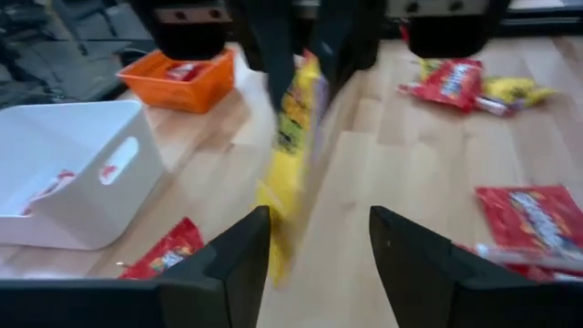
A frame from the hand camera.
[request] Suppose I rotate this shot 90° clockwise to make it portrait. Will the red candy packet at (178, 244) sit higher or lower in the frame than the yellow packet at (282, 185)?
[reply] higher
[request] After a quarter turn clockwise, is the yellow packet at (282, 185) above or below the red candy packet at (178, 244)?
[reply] below
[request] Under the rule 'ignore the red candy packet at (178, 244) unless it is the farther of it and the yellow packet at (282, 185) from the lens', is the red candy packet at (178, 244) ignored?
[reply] no
